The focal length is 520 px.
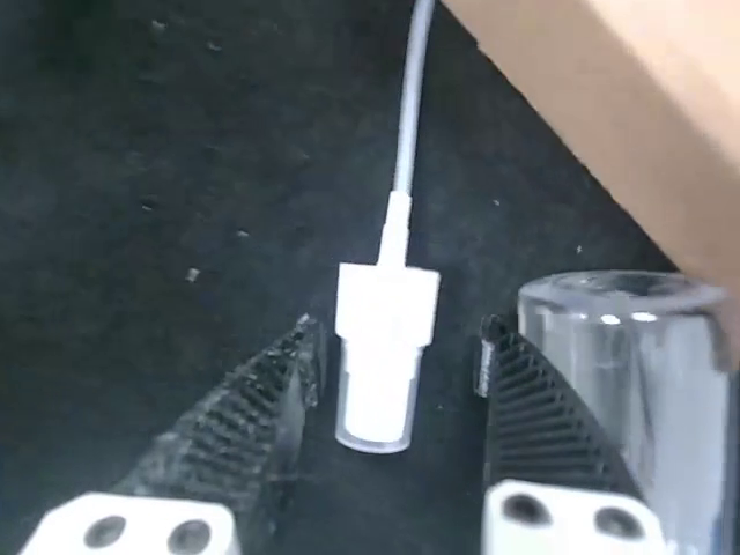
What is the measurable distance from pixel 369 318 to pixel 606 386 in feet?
0.17

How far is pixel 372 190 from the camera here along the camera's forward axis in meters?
0.13

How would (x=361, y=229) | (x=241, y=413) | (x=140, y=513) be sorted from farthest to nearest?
(x=361, y=229) → (x=241, y=413) → (x=140, y=513)

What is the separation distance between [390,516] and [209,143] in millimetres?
108

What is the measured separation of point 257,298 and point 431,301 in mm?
45

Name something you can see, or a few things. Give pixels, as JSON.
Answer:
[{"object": "uncapped bottle", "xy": [624, 335]}]

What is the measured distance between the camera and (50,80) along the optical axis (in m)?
0.12

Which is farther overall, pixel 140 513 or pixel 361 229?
pixel 361 229

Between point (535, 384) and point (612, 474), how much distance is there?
0.02 m

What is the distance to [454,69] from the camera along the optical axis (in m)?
0.12

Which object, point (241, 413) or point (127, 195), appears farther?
point (127, 195)

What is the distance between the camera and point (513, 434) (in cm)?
9.6

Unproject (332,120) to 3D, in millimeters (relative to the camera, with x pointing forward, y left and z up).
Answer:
(124, 7, 35)

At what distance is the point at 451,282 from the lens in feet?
0.43

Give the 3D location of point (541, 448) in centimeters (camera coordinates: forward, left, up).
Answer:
(9.2, -3.1, -3.1)

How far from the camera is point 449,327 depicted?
13.3 cm

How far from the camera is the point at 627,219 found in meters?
0.13

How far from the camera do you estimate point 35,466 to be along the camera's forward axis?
0.467 ft
